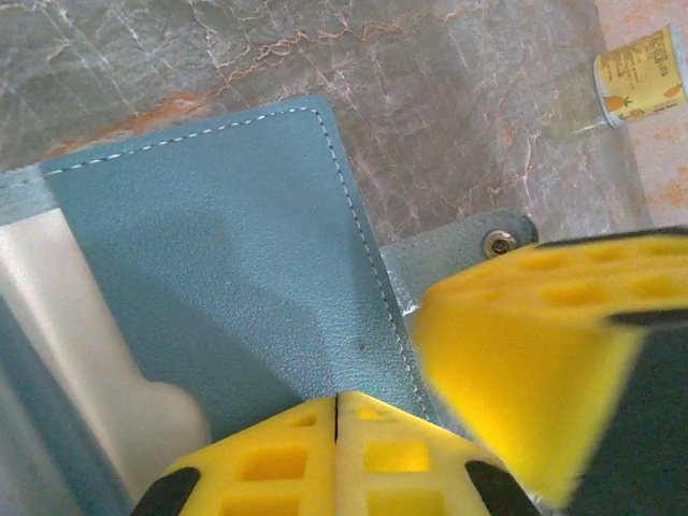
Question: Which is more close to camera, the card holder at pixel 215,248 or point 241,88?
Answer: That would be the card holder at pixel 215,248.

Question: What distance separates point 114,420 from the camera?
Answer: Approximately 7.7 centimetres.

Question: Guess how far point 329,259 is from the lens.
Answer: I'd estimate 9.9 centimetres.

